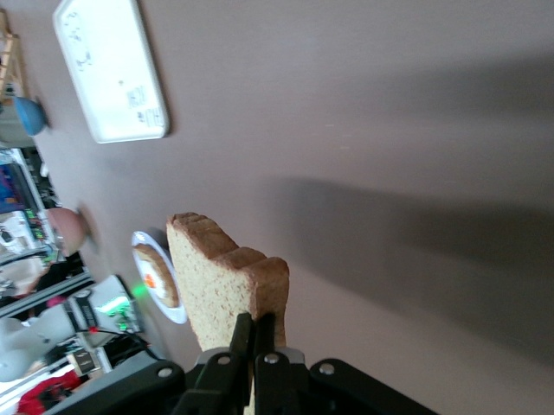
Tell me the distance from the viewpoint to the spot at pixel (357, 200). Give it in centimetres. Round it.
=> 31 centimetres
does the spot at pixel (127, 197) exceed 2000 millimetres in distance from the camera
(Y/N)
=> N
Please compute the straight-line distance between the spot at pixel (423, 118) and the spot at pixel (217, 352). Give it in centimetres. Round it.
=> 21 centimetres
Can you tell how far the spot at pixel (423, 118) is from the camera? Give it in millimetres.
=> 240 millimetres
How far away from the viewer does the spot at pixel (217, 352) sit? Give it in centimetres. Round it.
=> 12 centimetres
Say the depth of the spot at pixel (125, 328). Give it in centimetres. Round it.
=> 115 centimetres
